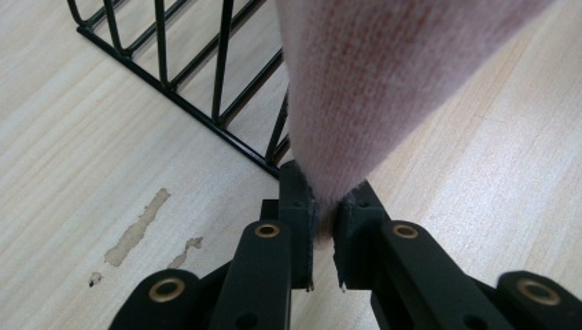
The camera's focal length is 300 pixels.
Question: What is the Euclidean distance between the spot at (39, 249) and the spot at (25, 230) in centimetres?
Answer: 1.2

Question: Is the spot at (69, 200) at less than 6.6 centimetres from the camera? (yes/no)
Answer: no

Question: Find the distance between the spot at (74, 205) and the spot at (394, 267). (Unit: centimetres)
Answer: 14.4

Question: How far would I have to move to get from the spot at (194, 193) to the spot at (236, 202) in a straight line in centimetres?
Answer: 2.1

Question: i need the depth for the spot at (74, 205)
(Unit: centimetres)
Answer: 13.7

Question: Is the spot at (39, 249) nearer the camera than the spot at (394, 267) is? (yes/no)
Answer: no

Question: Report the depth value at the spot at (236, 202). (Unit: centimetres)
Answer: 13.7

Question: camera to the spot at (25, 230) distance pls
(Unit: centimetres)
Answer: 13.5

